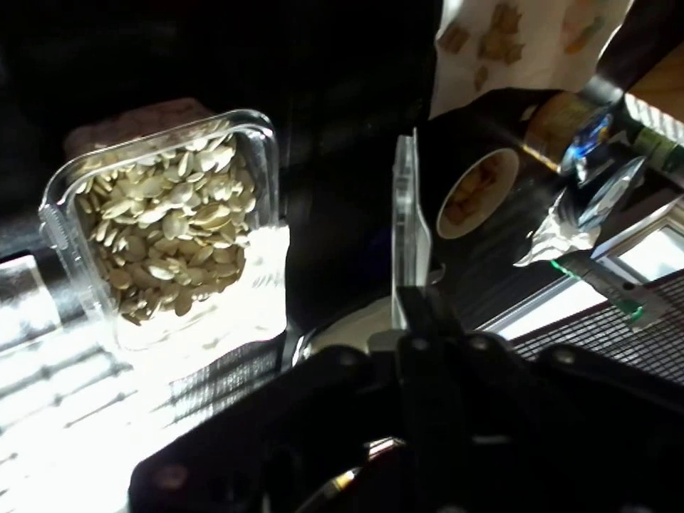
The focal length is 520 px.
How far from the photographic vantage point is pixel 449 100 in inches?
20.74

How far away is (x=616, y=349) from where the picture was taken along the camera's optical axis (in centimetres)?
205.2

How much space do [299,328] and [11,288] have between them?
0.317 metres

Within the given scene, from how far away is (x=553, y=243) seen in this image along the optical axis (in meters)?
1.020

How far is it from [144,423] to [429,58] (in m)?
0.497

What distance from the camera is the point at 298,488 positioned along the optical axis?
106 millimetres

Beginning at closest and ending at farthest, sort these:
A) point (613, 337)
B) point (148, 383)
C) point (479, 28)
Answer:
point (479, 28) → point (148, 383) → point (613, 337)

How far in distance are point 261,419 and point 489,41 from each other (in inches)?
19.34

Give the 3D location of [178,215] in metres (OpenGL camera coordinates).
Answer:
(-0.114, 0.029, -0.362)

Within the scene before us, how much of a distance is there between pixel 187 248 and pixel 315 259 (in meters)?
0.198

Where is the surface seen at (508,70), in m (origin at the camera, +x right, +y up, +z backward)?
(0.172, 0.193, -0.550)

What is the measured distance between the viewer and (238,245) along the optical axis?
1.415 ft

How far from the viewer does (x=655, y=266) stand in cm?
245.1

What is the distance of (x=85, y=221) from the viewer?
0.320m

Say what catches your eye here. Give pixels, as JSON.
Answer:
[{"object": "clear container", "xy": [268, 167]}, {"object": "lid", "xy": [407, 214]}]

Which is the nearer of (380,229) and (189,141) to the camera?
(189,141)

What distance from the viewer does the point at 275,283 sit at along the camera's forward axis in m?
0.549

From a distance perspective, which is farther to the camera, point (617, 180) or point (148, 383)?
point (617, 180)
